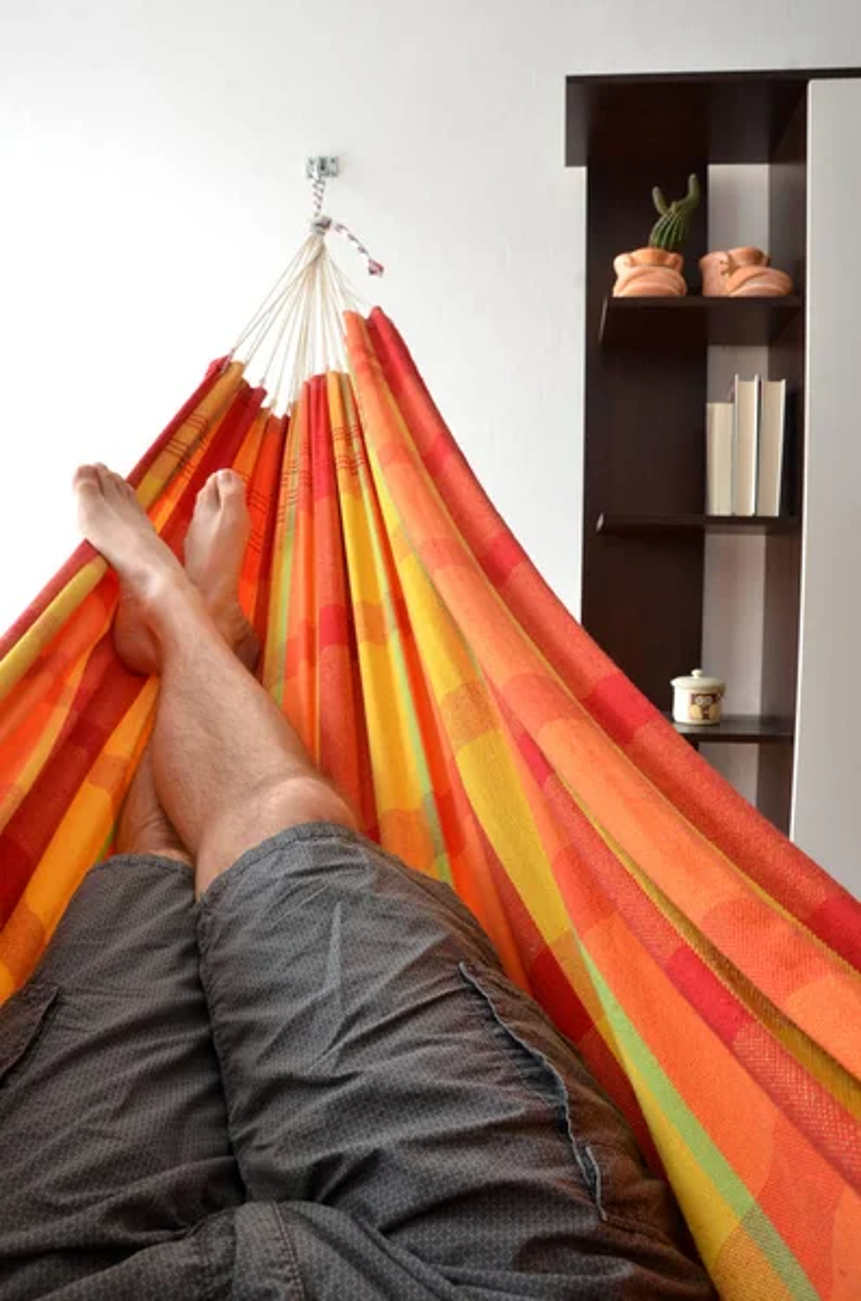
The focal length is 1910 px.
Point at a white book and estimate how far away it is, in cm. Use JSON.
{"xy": [747, 445], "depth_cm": 307.0}
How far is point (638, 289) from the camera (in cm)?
306.0
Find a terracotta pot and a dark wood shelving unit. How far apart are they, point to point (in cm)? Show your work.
Terracotta pot: pixel (742, 274), depth ≈ 304.3 cm
Dark wood shelving unit: pixel (671, 382), depth ≈ 325.6 cm
Gap in the image plane ≈ 16.7 cm
Depth gap = 325.6 - 304.3 = 21.3 cm
Total distance = √(gap in the image plane² + depth gap²) = √(16.7² + 21.3²) = 27.1 cm
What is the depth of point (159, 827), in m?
2.144
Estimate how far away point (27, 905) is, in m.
2.041
